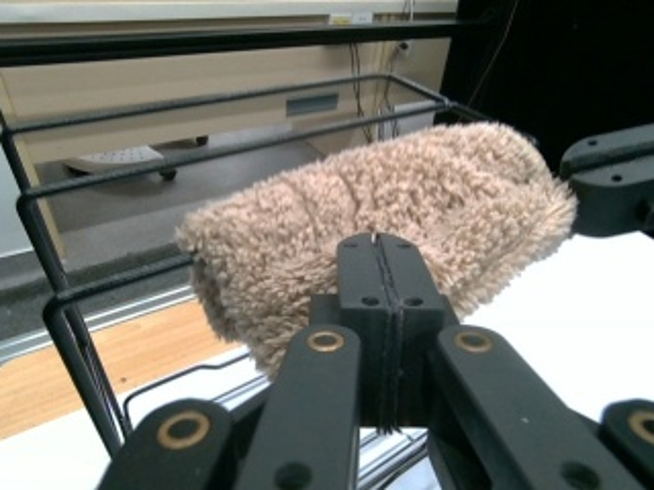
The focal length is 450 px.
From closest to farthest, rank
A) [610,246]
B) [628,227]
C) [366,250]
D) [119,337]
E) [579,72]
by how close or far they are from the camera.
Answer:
[366,250] → [628,227] → [119,337] → [610,246] → [579,72]

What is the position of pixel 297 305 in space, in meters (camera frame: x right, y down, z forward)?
(-0.009, 0.019, 0.138)

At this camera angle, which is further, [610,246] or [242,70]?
[242,70]

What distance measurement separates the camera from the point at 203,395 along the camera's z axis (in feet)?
1.248

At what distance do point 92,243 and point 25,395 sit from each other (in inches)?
46.48

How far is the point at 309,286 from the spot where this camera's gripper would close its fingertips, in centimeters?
2.9

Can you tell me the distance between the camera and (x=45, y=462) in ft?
1.055

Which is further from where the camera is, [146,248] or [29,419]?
[146,248]

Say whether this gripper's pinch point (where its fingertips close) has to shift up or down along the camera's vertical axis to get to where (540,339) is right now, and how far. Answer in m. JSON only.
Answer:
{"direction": "down", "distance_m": 0.093}

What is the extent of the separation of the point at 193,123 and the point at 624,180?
1.413 meters

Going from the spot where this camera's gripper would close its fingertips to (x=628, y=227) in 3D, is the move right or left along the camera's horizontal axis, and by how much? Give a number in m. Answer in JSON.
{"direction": "right", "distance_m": 0.083}

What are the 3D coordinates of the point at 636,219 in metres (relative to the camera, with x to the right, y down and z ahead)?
(0.094, -0.008, 0.133)

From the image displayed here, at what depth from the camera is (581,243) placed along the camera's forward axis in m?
0.615

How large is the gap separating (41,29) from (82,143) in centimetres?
31.6

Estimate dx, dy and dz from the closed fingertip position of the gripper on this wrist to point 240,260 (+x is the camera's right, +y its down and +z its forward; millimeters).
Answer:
(-38, -3, 29)

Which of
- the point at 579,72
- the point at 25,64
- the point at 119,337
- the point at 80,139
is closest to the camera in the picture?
the point at 119,337

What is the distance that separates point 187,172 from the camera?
185.3cm

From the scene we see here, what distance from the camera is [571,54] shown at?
1376 mm

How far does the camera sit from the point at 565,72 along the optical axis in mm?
1407

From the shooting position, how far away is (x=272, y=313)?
0.140 m

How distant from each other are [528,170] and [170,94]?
133.1 cm

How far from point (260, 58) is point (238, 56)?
0.077 meters

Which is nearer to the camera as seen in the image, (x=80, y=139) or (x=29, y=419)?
(x=29, y=419)

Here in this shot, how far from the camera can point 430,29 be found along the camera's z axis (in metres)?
1.269

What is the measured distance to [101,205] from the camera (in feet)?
5.310

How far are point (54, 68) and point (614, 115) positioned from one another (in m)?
1.559

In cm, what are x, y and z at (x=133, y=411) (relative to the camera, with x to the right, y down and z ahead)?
(-15.8, 13.7, 36.3)
